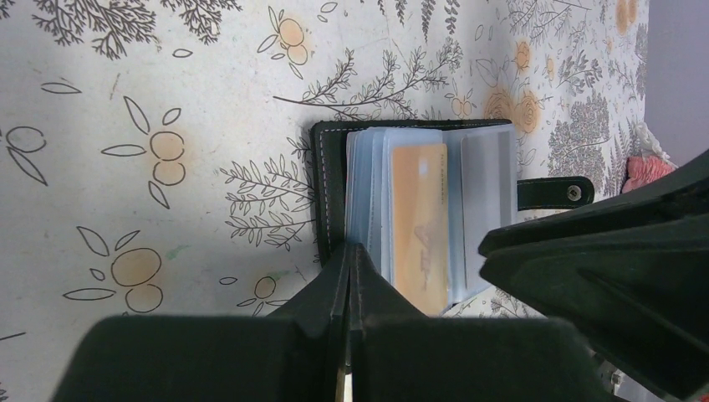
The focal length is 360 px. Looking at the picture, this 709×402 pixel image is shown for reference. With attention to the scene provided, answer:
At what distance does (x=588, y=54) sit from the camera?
0.323m

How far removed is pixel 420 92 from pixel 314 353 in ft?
0.517

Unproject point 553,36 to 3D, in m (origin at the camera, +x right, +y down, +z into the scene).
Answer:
(0.151, -0.129, 0.273)

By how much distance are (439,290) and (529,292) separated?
45 mm

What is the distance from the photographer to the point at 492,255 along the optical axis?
150 mm

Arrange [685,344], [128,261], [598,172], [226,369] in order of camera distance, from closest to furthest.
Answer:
1. [226,369]
2. [128,261]
3. [685,344]
4. [598,172]

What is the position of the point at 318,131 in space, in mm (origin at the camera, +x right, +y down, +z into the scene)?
(-14, -27, 135)

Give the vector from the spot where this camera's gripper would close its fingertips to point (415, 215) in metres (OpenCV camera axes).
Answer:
(0.028, -0.014, 0.008)

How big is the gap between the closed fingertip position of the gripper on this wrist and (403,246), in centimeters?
2.2

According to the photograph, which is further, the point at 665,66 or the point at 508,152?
the point at 665,66

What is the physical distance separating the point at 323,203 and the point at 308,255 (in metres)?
0.022

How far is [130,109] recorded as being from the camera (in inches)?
3.96

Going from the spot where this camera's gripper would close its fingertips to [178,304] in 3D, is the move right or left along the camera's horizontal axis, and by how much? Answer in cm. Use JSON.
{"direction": "left", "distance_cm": 5.4}

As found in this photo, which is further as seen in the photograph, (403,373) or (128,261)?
(128,261)

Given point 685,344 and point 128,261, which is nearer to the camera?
point 128,261

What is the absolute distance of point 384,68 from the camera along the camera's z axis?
162 mm

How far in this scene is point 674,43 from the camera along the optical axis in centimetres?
46.0

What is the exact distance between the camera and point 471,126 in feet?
0.653

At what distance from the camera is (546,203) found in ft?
0.756

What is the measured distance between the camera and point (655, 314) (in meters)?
0.129

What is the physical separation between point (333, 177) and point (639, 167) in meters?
0.439

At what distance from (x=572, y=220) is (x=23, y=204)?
18.9cm

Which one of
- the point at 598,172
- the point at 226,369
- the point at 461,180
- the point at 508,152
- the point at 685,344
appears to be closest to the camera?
the point at 226,369

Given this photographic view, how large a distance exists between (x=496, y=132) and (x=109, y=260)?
0.613ft

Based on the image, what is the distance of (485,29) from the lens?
0.213 metres

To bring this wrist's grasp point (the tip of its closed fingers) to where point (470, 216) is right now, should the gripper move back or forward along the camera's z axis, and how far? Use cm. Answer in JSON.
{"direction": "forward", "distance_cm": 4.4}

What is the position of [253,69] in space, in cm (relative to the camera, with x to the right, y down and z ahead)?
(-3.5, -4.7, 12.3)
